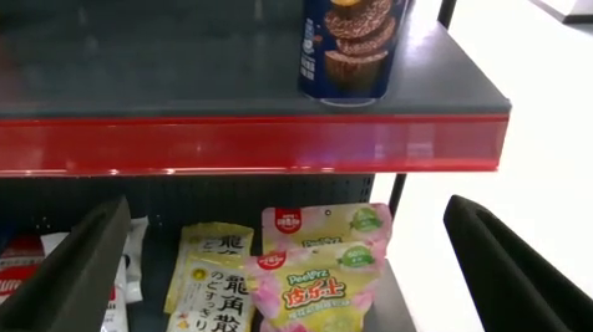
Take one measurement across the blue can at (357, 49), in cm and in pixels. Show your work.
True span ≈ 5.9 cm
Edges: (302, 45), (394, 53)
Span in the image = √((394 − 302)² + (53 − 45)²) = 92 px
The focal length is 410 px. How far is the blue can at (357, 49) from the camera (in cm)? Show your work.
Distance = focal length × true span ÷ span in the image = 410 × 5.9 ÷ 92 = 26.3 cm
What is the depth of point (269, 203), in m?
0.766
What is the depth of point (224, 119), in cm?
27.6
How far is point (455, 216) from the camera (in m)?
0.119
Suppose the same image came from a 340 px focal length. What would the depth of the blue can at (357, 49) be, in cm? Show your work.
Distance = focal length × true span ÷ span in the image = 340 × 5.9 ÷ 92 = 21.8 cm
